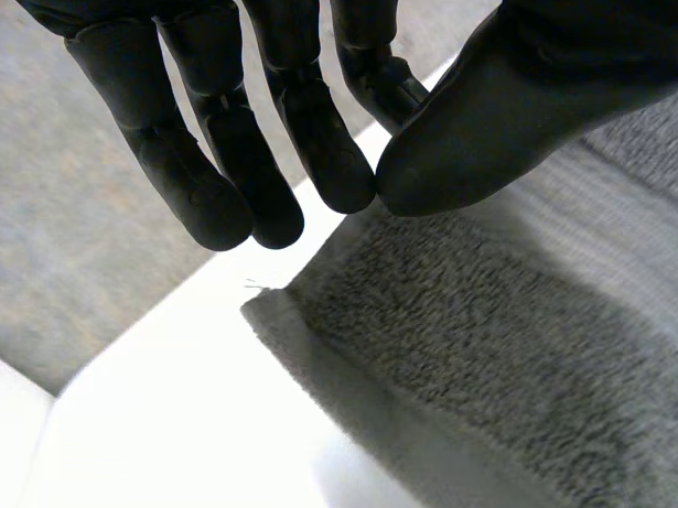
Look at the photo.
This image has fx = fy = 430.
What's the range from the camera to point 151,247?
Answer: 63.8 centimeters
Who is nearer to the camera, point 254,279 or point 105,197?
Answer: point 254,279
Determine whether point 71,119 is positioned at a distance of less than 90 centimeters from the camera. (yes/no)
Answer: yes
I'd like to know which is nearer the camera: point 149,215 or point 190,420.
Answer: point 190,420
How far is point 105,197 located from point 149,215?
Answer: 6.1 centimeters
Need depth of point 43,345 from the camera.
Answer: 60.7 centimeters
